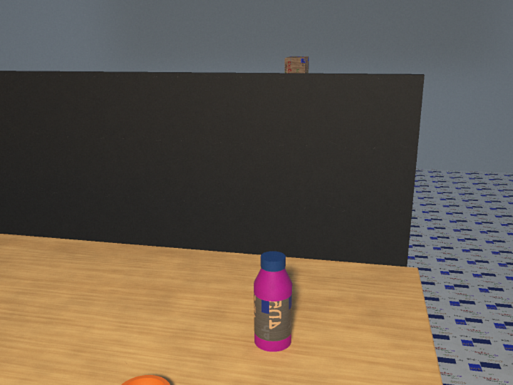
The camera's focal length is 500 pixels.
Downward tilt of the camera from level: 18 degrees
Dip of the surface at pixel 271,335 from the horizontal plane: 90 degrees
